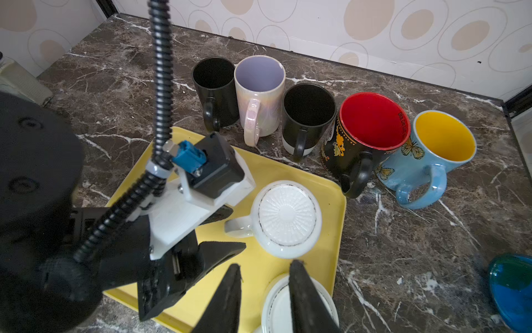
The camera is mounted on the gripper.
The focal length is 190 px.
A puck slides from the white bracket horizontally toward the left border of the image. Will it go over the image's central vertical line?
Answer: no
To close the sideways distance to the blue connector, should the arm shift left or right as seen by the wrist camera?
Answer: left
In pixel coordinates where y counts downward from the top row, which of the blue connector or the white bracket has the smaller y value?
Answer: the blue connector
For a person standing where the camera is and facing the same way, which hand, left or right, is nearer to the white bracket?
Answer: left
